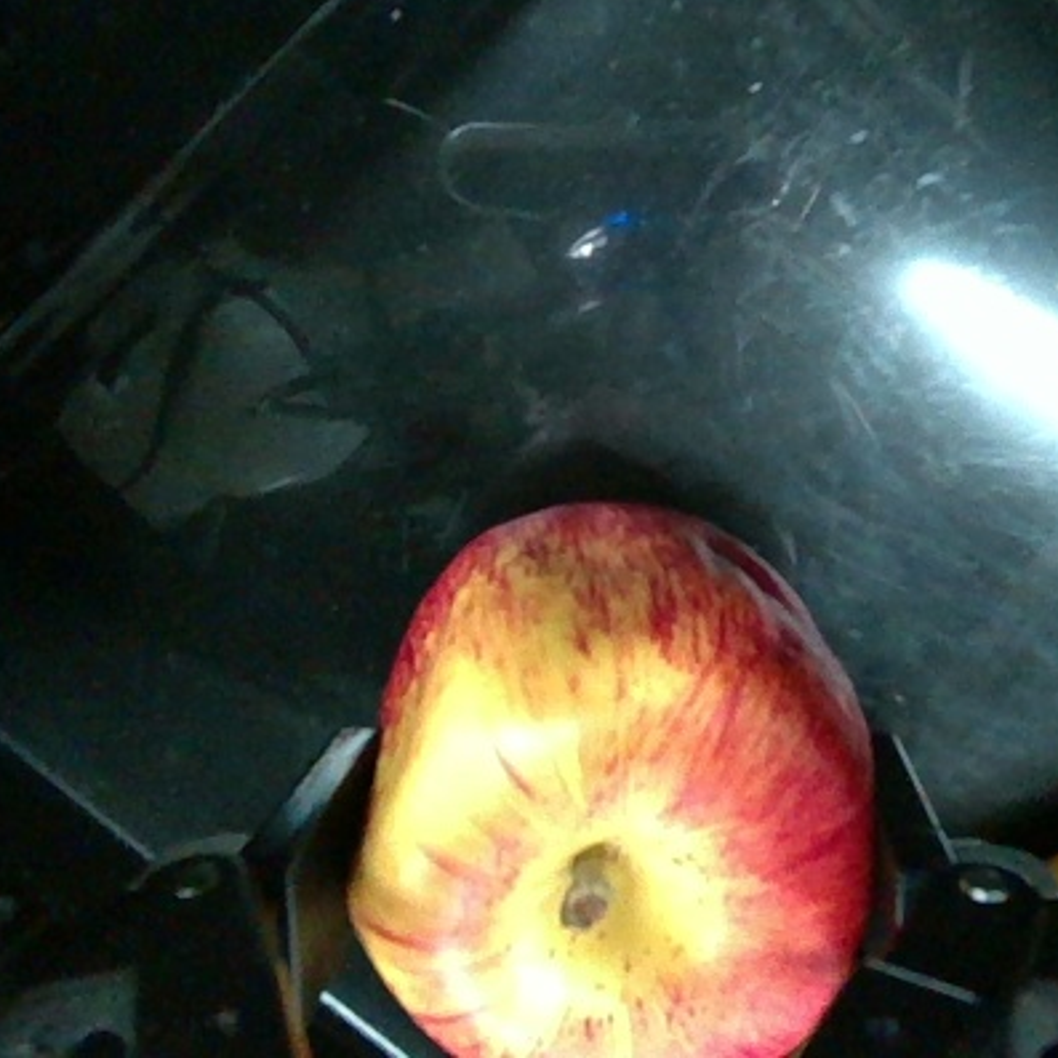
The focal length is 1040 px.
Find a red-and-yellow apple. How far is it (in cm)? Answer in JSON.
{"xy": [614, 859], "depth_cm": 12.7}
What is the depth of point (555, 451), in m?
0.18
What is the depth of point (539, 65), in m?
0.16
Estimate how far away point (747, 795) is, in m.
0.12
